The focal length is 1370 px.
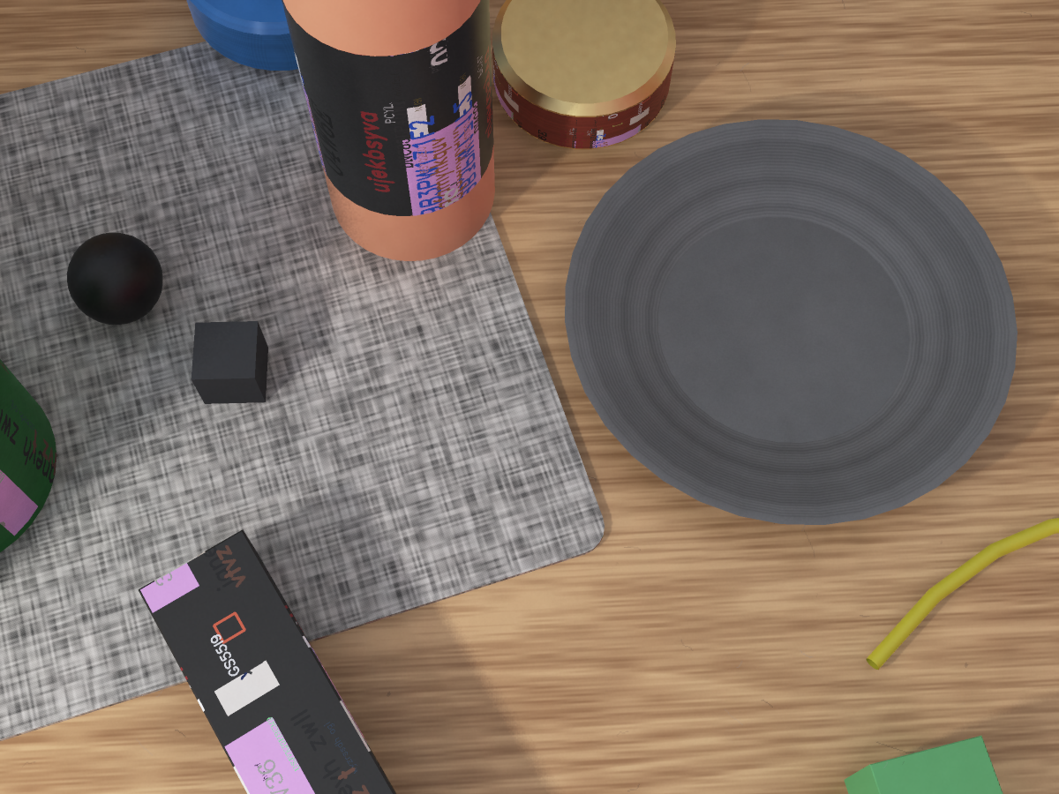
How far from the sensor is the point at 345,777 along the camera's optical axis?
495mm

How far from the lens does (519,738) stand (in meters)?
0.539

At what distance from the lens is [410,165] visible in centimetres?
54.6

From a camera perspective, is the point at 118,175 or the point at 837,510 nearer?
the point at 837,510

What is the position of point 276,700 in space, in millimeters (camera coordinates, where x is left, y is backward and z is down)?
(94, -506, 112)

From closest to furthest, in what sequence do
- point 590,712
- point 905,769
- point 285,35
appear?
point 905,769, point 590,712, point 285,35

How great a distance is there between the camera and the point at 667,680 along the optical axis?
54.8 centimetres

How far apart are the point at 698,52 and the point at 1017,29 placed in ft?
0.521

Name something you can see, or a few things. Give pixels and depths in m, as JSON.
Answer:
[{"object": "can", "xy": [582, 68], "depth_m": 0.621}, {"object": "ball", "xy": [115, 278], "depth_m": 0.572}]

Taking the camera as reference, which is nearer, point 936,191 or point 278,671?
point 278,671

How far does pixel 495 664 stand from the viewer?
0.550 metres

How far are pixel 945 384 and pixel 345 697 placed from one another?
11.20 inches

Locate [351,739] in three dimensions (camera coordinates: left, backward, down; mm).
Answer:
(65, -501, 126)

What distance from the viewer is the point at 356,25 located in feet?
1.526

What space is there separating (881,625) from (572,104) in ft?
0.861

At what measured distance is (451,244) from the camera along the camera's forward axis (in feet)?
2.016

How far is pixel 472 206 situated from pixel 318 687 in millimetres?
219

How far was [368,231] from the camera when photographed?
0.602m
